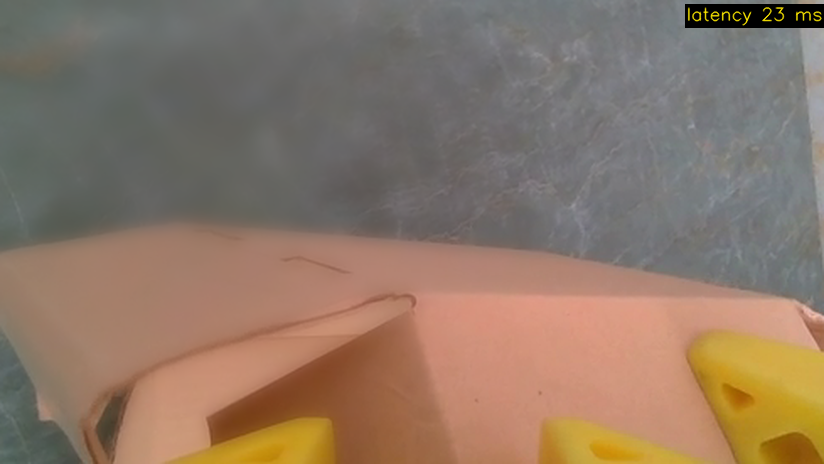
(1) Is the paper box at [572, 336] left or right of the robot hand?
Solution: From the hand's current position, the paper box at [572, 336] is to the right.
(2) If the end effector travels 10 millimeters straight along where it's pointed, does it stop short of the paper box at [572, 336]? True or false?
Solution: True.
